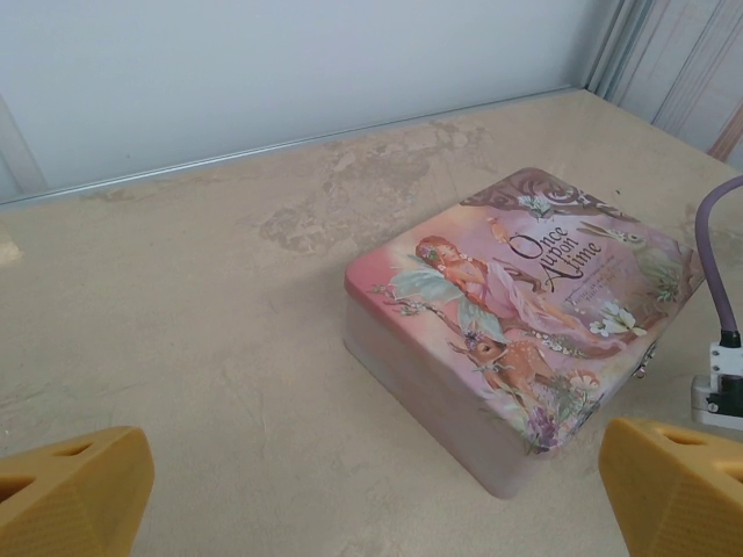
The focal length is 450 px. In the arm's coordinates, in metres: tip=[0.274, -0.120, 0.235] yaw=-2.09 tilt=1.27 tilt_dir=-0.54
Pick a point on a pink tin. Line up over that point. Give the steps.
Pink tin: pixel (504, 316)
Where the gripper would land: below the picture
Gap right in the picture ~ 0.100 m
Gap up in the picture ~ 0.158 m
Picture right, in the arm's axes = (cos(yaw), sin(yaw)) = (cos(-2.09), sin(-2.09)) = (-0.496, -0.868)
Picture up, in the arm's axes = (-sin(yaw), cos(yaw)) = (0.868, -0.496)
Move = gap right * picture right + gap up * picture up = 0.100 * (-0.496, -0.868) + 0.158 * (0.868, -0.496) = (0.088, -0.165) m
Goal = tip + move = (0.274, -0.120) + (0.088, -0.165) = (0.362, -0.285) m
Distance to move = sqrt(0.088**2 + (-0.165)**2) = 0.187 m
Lined up to begin with (within 0.02 m)? 0.187 >= 0.02, so no
